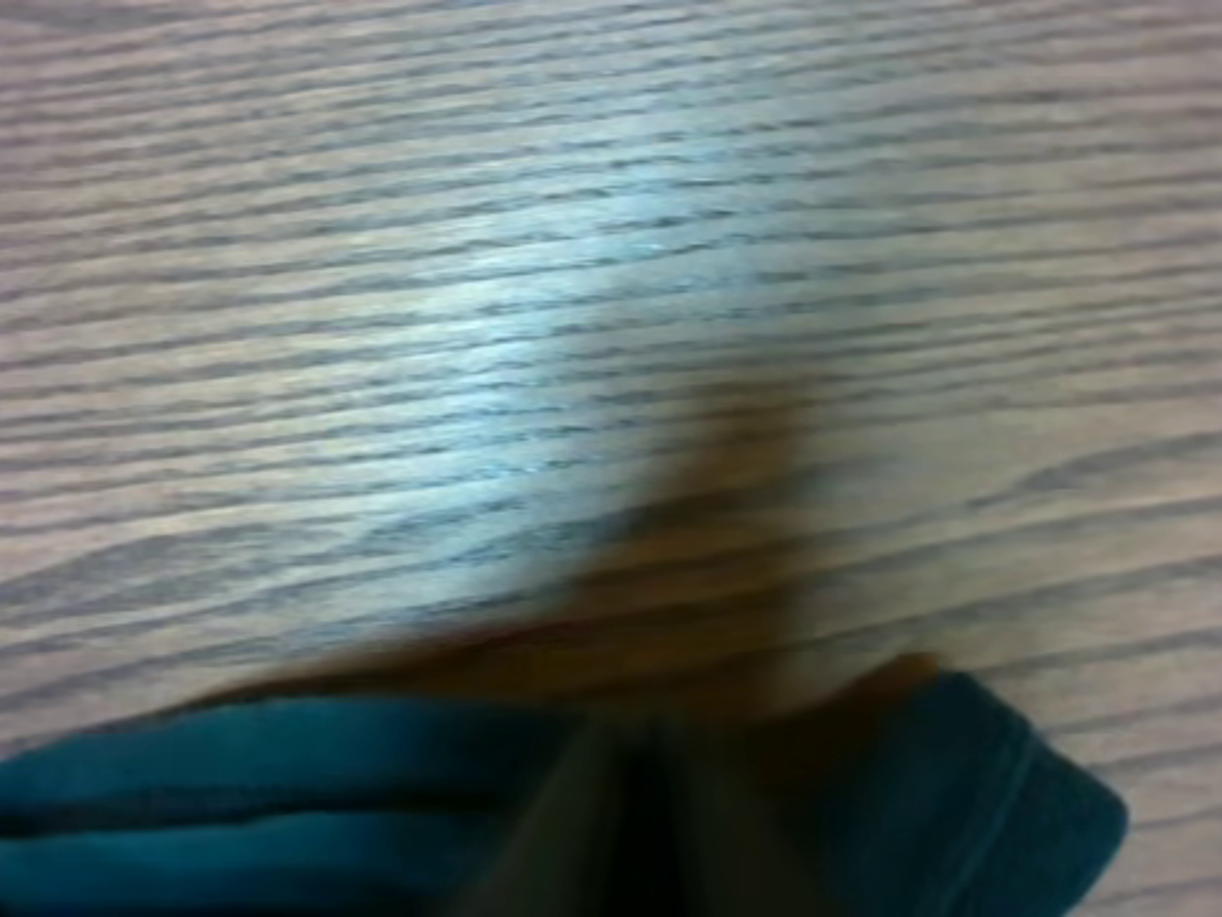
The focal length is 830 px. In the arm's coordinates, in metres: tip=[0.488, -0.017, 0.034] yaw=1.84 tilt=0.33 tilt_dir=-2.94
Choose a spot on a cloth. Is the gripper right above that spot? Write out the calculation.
Cloth: pixel (388, 803)
Where the gripper would land: (638, 648)
Gap right in the image ≈ -0.040 m
Gap up in the image ≈ -0.026 m
Image right, in the arm's axes = (cos(yaw), sin(yaw)) = (cos(1.84), sin(1.84)) = (-0.266, 0.964)
Image up, in the arm's axes = (-sin(yaw), cos(yaw)) = (-0.964, -0.266)
Move = gap right * image right + gap up * image up = -0.040 * (-0.266, 0.964) + (-0.026) * (-0.964, -0.266) = (0.036, -0.032) m
New position = tip + move = (0.488, -0.017) + (0.036, -0.032) = (0.524, -0.049) m
Distance to move = sqrt(0.036^2 + (-0.032)^2) = 0.048 m
Lined up (within 0.02 m)? 0.048 >= 0.02, so no
